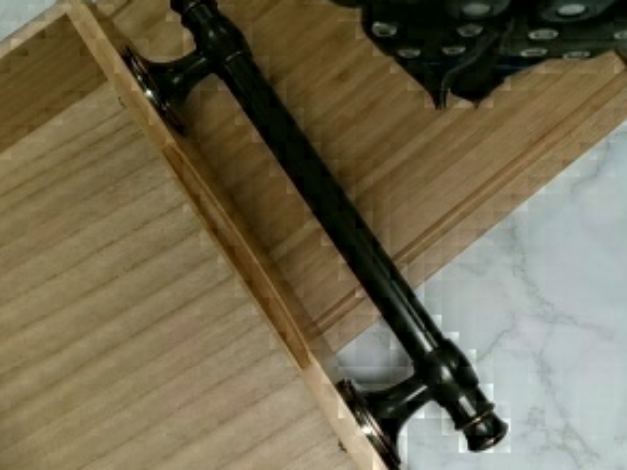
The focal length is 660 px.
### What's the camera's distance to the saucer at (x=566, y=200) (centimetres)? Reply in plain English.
I don't see a saucer.

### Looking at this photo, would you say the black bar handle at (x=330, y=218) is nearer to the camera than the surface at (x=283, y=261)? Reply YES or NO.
YES

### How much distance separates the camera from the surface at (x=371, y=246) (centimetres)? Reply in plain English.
About 36.5 cm.

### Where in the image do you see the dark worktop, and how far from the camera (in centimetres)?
I don't see the dark worktop anywhere in the frame.

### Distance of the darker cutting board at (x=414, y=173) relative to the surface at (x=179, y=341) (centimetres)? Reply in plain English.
Around 18.6 cm.

